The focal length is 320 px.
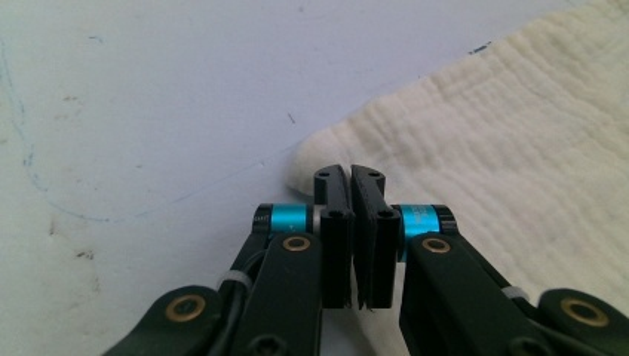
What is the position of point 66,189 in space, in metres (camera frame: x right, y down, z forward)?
(-0.086, 0.004, 0.110)

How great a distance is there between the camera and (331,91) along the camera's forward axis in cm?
14.3

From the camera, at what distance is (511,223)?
0.12 meters

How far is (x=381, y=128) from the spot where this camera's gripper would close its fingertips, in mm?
37

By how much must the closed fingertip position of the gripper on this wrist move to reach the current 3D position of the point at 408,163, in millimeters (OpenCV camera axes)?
(28, -13, 15)

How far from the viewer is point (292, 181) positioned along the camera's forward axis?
11.3 centimetres

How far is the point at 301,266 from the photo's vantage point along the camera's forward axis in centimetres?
6.2

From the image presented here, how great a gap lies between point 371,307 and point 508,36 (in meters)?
0.17

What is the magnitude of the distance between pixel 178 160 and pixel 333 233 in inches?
2.85

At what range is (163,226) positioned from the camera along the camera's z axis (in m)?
0.11

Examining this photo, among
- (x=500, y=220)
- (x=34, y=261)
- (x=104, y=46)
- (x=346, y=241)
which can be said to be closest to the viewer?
(x=346, y=241)

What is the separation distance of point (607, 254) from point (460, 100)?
0.08 meters

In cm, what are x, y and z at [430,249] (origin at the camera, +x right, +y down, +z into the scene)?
(2.4, 1.5, 6.7)

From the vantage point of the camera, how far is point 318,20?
0.540ft

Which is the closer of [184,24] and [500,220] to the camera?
[500,220]

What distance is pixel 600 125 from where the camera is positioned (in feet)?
0.49

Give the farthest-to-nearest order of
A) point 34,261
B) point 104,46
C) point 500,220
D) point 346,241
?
point 104,46 > point 500,220 > point 34,261 > point 346,241

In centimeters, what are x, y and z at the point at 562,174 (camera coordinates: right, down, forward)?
(10.3, -0.2, 13.3)

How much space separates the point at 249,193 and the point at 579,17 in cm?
21.7

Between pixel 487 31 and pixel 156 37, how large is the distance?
0.17 meters

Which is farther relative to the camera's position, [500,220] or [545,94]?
[545,94]

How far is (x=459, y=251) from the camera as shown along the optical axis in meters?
0.07

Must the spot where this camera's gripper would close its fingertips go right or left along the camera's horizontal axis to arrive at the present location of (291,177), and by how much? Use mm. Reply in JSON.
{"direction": "left", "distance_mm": 18}

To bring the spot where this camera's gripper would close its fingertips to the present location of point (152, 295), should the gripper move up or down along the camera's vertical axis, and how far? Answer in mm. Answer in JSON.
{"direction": "down", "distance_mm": 28}

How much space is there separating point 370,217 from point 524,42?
6.36 inches

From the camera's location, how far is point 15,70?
0.13 metres

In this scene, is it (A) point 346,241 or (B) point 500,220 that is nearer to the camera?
(A) point 346,241
